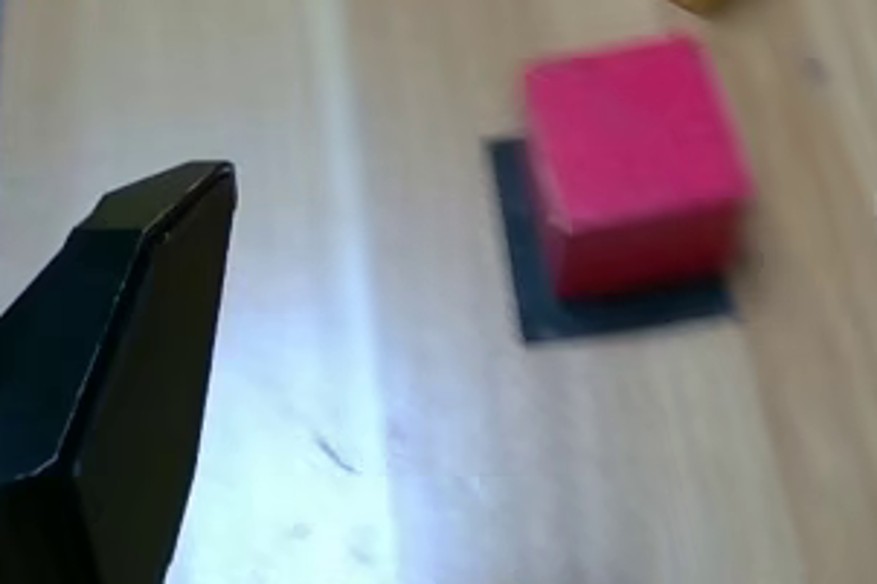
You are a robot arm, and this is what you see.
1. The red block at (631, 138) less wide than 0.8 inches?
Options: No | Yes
No
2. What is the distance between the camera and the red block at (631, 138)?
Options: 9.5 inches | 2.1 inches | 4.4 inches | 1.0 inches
9.5 inches
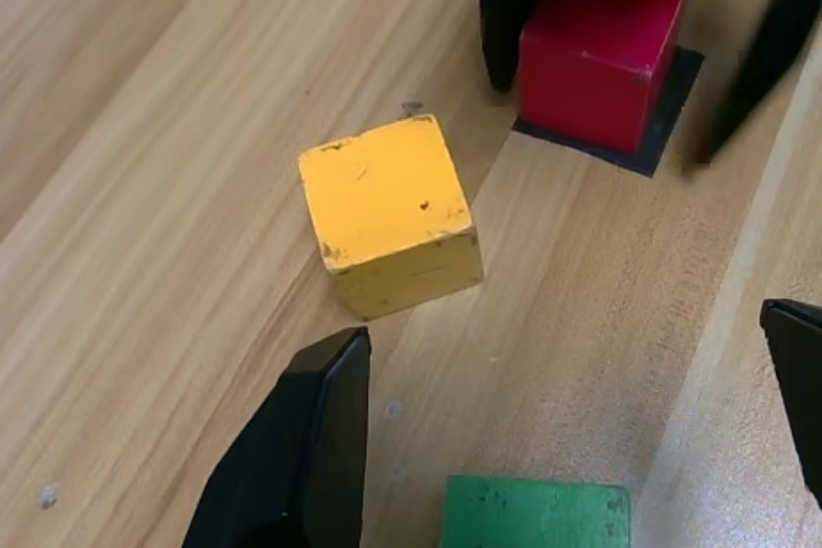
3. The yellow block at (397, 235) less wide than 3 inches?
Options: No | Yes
Yes
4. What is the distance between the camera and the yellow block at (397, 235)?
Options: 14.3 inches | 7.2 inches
7.2 inches
